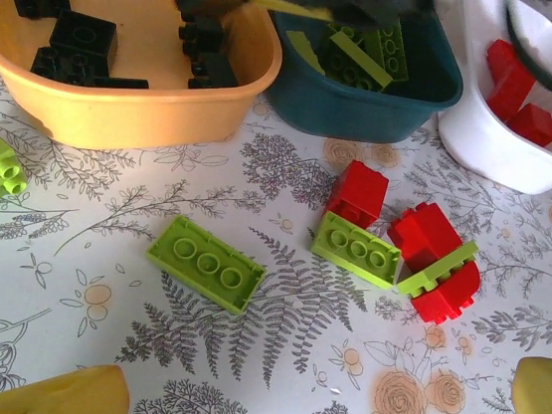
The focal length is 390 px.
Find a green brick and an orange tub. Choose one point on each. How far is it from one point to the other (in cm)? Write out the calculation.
Green brick: pixel (342, 243), depth ≈ 27.6 cm
Orange tub: pixel (163, 114), depth ≈ 21.7 cm
Difference in the image plane ≈ 12.8 cm
Depth difference = 27.6 − 21.7 = 5.9 cm
Straight-line distance = √(difference in the image plane² + depth difference²) = √(12.8² + 5.9²) = 14.1 cm
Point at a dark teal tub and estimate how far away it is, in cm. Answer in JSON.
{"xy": [320, 106], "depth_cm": 28.1}
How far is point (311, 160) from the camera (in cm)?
30.9
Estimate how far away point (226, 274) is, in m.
0.232
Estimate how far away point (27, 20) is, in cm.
25.7
